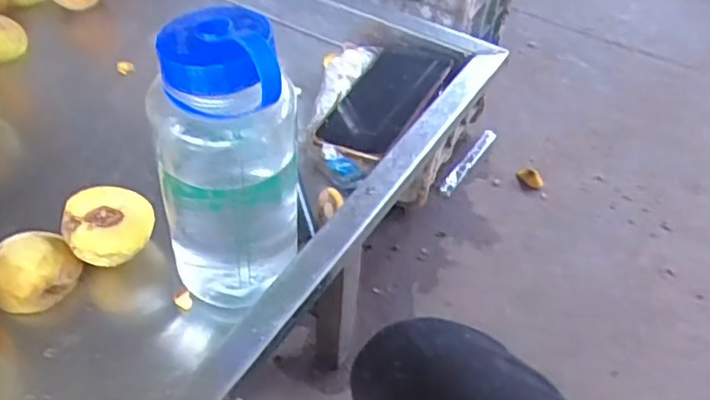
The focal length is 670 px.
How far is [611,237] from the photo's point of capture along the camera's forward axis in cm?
110.0

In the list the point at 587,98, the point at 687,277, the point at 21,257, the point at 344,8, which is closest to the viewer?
the point at 21,257

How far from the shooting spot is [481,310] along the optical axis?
39.42 inches

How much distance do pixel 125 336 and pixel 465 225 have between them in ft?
2.346

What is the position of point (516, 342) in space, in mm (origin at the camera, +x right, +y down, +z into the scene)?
(235, 207, 969)

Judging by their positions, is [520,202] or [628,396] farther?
[520,202]

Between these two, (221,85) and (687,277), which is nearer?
(221,85)

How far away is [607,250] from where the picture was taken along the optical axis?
1083 mm

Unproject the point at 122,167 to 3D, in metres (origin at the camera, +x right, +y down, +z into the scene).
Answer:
(-0.210, -0.030, 0.602)

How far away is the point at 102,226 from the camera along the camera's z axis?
0.498m

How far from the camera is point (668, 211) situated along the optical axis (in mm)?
1137

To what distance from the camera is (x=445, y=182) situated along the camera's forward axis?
3.813 ft

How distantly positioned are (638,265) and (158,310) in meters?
0.822

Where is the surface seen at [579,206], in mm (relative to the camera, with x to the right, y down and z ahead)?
(384, 11, 1138)

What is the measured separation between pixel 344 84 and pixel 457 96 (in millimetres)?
116

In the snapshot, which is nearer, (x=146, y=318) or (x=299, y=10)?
(x=146, y=318)

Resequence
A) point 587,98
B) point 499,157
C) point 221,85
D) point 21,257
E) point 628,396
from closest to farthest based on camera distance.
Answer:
point 221,85 < point 21,257 < point 628,396 < point 499,157 < point 587,98

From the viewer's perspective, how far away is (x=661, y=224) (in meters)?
1.118

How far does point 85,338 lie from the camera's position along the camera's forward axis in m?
0.475

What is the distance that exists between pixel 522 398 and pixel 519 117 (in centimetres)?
88.8

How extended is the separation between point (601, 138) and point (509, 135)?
170mm

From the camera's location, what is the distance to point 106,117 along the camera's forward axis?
650mm

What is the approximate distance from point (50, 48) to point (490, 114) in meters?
0.783
